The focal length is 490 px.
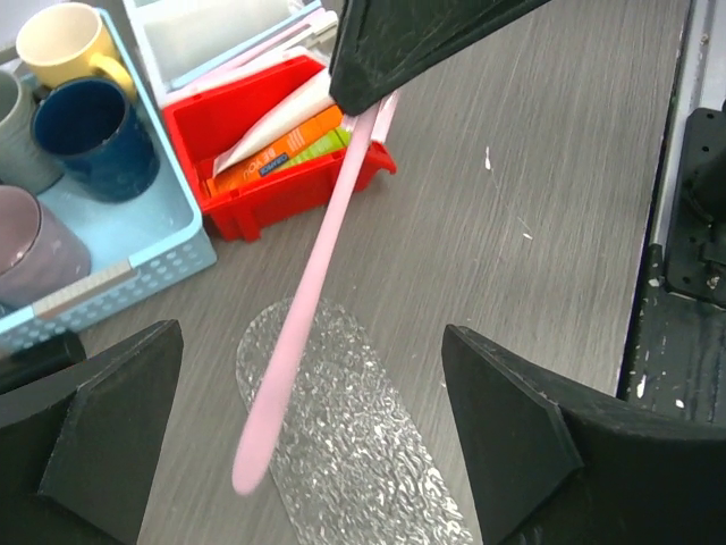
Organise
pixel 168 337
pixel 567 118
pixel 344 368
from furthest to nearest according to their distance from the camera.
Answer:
pixel 567 118 → pixel 344 368 → pixel 168 337

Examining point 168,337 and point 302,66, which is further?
point 302,66

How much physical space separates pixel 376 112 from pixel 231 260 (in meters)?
0.32

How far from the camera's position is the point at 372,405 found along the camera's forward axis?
400 mm

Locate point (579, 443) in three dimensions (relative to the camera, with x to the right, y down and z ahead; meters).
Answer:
(0.032, 0.025, 0.075)

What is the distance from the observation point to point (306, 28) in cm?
49.2

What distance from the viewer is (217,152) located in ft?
1.60

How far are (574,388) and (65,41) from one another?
51.3cm

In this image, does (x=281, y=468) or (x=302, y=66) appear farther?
(x=302, y=66)

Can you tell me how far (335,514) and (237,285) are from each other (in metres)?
0.21

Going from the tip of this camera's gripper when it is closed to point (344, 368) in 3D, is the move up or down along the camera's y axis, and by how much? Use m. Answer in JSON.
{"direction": "down", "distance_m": 0.062}

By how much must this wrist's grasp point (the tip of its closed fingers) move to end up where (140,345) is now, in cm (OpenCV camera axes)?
(-3.7, -0.1, -3.4)

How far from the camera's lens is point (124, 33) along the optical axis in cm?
56.5

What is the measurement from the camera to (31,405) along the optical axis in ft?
0.25

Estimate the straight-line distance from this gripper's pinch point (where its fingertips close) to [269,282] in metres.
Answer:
0.30

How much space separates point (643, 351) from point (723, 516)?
41.3cm

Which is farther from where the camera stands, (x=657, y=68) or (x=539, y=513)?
(x=657, y=68)

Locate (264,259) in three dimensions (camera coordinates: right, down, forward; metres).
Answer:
(-0.092, -0.012, 0.451)

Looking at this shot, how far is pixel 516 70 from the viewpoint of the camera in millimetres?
538

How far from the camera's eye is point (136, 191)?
0.47 m

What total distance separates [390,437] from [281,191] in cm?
22.0

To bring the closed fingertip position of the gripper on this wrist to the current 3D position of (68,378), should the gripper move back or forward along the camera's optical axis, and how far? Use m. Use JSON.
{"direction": "back", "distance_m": 0.056}

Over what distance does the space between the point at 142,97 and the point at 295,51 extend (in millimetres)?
144

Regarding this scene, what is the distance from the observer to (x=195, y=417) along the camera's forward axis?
1.295 feet

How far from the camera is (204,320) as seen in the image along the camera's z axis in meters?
0.43

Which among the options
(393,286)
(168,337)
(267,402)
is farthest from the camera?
(393,286)

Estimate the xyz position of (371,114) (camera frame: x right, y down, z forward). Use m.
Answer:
(0.002, -0.051, 0.159)
